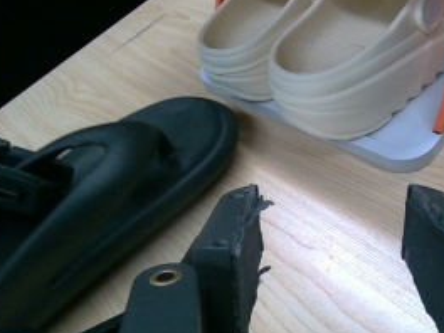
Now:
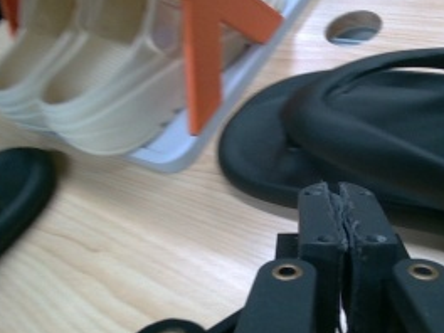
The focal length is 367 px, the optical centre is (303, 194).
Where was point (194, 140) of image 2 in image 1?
[438, 139]
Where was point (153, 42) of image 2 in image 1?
[421, 16]
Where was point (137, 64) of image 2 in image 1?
[395, 40]
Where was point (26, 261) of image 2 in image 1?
hidden
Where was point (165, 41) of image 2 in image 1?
[431, 15]
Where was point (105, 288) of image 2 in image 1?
[326, 297]
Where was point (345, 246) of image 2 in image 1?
on the gripper
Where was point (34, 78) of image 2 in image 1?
[258, 40]
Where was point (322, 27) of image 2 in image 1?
out of view
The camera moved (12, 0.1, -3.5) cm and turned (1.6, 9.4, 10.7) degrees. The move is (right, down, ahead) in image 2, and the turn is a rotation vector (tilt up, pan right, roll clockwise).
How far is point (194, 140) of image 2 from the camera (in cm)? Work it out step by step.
Same point in image 1: (438, 139)
Lens distortion: small
Without the rotation = (438, 139) rotated by (-1.6, -9.4, -10.7) degrees = (362, 134)
Shift in x = 362 − 194 = 168 px
Pixels from centre = 362 − 303 = 59 px
Depth = (focal length × move right − pixels from centre × move ahead) / shift = (367 × 12 − 59 × (-3.5)) / 168 = (4404 − (-206.5)) / 168 = 4610.5 / 168 = 27.4 cm
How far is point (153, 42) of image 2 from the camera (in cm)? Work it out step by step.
Same point in image 1: (421, 16)
Lens distortion: small
Without the rotation = (421, 16) rotated by (-1.6, -9.4, -10.7) degrees = (324, 21)
Shift in x = 324 − 153 = 171 px
Pixels from centre = 324 − 303 = 21 px
Depth = (focal length × move right − pixels from centre × move ahead) / shift = (367 × 12 − 21 × (-3.5)) / 171 = (4404 − (-73.5)) / 171 = 4477.5 / 171 = 26.2 cm
